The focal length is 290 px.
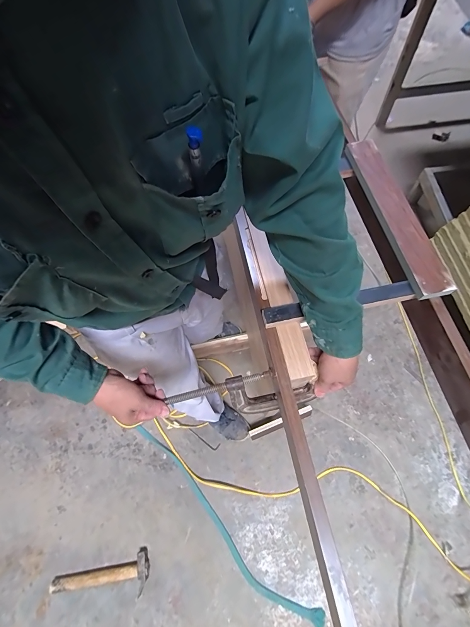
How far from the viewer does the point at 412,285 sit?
18.22 inches

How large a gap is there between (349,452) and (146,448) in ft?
2.58

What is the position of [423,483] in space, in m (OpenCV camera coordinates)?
(0.675, 0.611, 1.050)

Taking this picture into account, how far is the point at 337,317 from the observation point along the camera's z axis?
0.40 metres

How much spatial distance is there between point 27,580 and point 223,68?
1527mm

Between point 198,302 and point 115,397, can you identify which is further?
point 198,302

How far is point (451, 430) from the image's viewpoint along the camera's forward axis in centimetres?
109.6

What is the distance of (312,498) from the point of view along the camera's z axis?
1.227 ft

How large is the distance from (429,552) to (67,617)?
1.21 m

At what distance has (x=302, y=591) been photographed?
956 mm

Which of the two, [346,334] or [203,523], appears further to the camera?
[203,523]

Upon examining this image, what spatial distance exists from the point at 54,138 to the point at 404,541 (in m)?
1.37

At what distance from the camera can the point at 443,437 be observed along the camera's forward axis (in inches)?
43.14

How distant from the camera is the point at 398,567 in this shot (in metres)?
0.96

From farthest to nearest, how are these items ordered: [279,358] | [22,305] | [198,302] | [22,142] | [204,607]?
[204,607] > [198,302] > [279,358] > [22,305] > [22,142]

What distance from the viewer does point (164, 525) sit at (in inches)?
41.56

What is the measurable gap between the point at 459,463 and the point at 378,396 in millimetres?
339

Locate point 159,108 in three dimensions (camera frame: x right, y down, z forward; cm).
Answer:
(-5.5, -15.0, 21.3)

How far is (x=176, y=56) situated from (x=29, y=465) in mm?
1438

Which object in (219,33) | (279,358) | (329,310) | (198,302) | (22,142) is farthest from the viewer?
(198,302)

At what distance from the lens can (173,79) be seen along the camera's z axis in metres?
0.20

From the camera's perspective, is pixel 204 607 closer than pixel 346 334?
No

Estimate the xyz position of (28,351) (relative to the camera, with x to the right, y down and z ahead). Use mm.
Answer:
(-272, 50, 385)
